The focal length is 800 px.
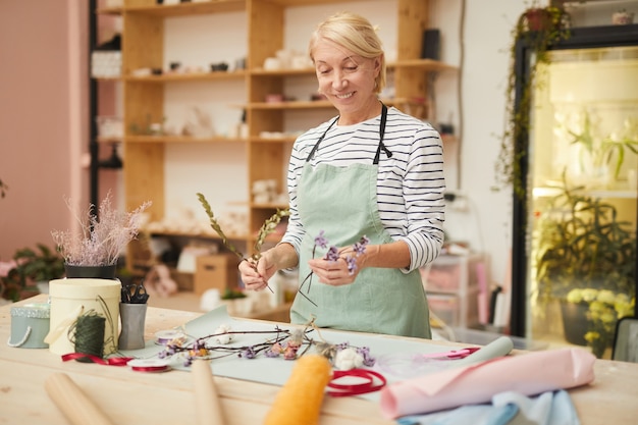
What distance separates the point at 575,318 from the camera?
14.3ft

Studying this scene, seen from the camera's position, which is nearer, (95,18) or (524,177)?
(524,177)

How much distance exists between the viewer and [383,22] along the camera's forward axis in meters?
5.01

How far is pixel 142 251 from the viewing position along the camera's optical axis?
18.7 ft

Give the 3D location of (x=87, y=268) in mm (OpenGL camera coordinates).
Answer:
(-569, -138, -1956)

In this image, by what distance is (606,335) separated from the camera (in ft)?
13.9

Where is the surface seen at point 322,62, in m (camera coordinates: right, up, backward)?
(0.01, 0.39, -2.05)

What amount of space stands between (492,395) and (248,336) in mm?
712

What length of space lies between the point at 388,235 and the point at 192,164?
3883mm

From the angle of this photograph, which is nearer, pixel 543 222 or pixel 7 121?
pixel 543 222

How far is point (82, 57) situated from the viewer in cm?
587

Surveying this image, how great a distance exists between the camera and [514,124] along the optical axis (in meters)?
4.38

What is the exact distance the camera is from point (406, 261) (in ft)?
6.42

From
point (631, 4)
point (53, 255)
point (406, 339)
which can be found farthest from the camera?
point (53, 255)

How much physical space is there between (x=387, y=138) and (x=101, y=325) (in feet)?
2.83

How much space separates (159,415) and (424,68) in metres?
3.78

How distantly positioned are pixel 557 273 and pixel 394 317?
8.52 ft

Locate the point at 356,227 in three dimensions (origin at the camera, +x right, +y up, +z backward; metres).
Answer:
(0.10, -0.04, -2.09)

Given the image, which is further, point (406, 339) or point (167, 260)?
point (167, 260)

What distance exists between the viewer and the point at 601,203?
4.35 m

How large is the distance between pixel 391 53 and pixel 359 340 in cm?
311

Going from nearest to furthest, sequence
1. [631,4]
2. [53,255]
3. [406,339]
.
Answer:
[406,339]
[631,4]
[53,255]
